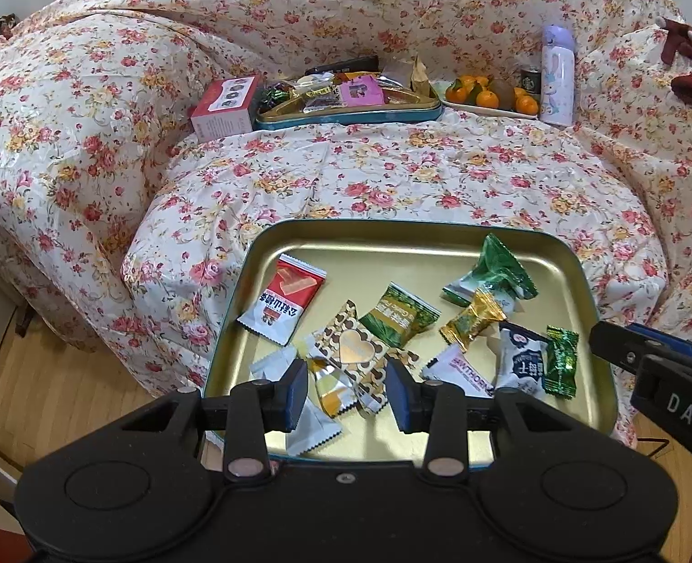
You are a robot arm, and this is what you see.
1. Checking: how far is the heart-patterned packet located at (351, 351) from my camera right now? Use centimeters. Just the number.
23
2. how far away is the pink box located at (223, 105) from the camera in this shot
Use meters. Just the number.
0.46
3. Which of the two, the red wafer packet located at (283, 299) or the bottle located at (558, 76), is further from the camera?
bottle
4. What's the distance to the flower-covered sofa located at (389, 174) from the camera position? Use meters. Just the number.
0.40
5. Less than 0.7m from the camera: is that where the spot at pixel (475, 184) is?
Yes
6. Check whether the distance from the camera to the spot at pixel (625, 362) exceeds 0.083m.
Yes
